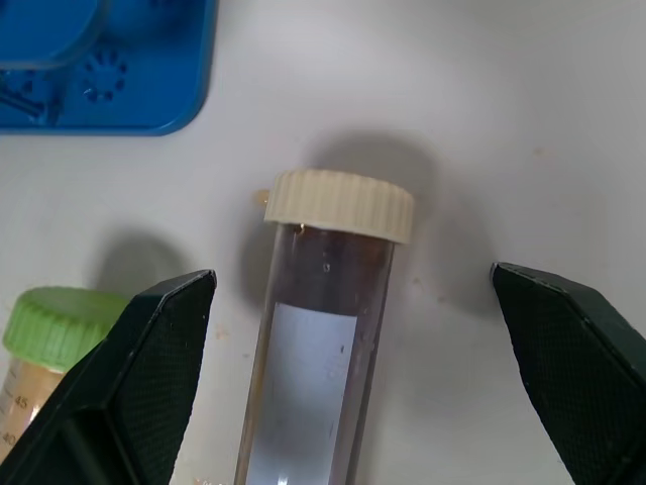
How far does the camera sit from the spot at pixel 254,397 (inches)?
3.7 inches
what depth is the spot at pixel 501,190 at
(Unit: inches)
4.1 inches
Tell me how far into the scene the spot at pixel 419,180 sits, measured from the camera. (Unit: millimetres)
108 millimetres
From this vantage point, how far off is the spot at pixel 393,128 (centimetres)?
11.0 centimetres
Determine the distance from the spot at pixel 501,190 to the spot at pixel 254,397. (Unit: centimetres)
8.1 centimetres
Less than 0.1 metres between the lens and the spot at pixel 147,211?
no
